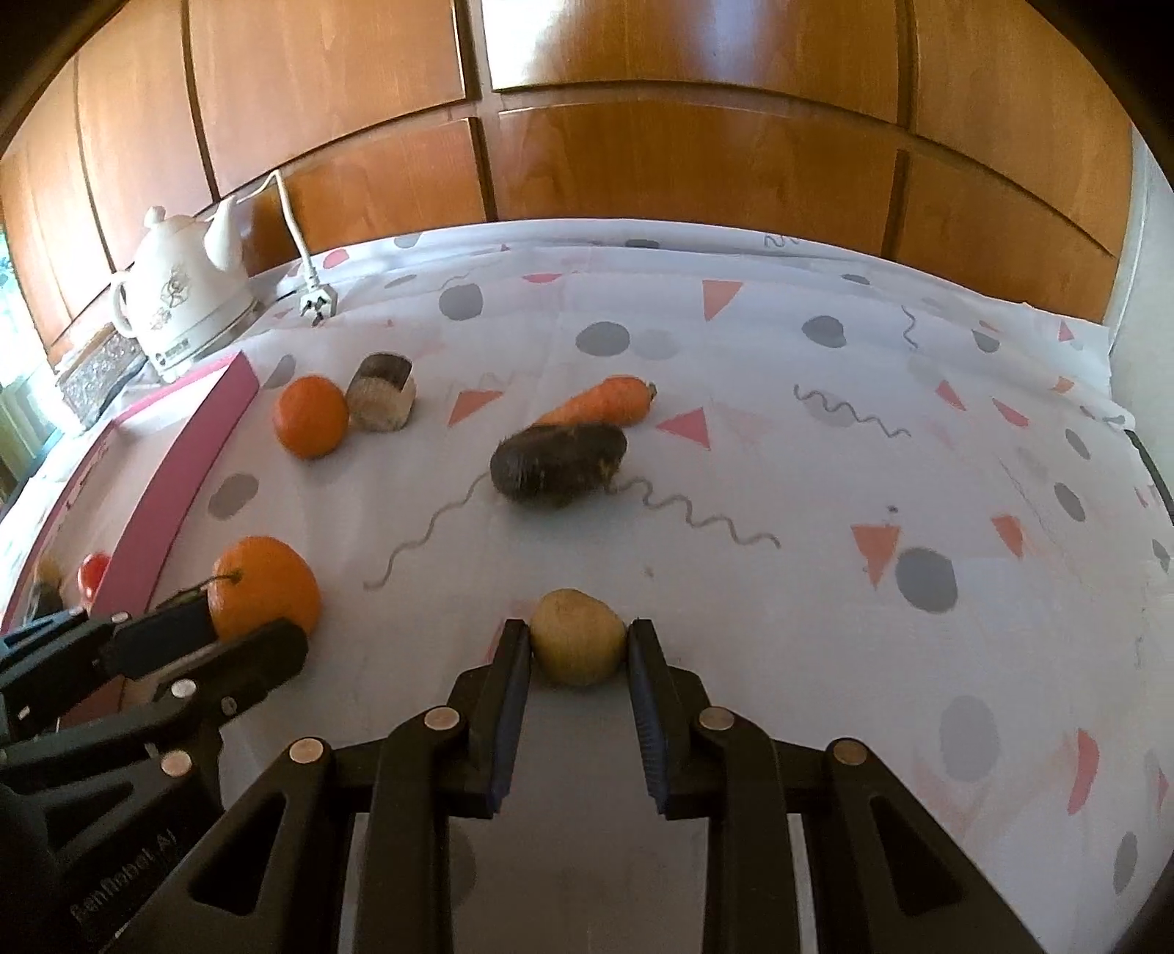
Q1. Can the hand, opened 10 mm, get around the small brown fruit seen at (577, 634)? Reply YES or NO.
A1. NO

Q2. Depth estimate for the small brown fruit seen at (577, 634), please.
A2. about 109 mm

Q3. Depth comparison between the small carrot seen at (621, 402) and the dark lumpy fruit seen at (556, 465): which is farther?
A3. the small carrot

